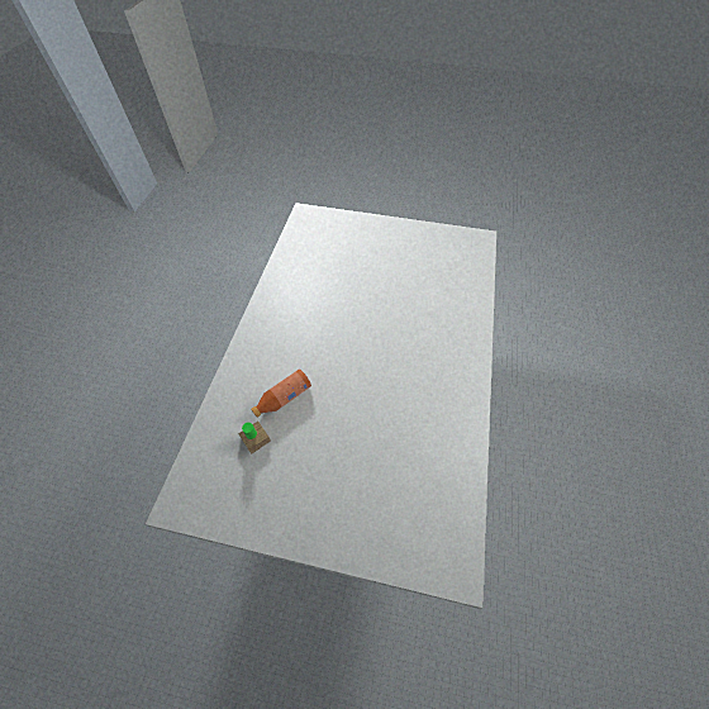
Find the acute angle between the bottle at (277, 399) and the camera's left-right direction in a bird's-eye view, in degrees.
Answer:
40
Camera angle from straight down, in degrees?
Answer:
33
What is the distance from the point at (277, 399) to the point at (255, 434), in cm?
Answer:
11.3
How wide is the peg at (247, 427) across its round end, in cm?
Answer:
2.9
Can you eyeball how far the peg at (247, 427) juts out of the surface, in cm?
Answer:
4.6
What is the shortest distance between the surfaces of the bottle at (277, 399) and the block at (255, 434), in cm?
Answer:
1.2
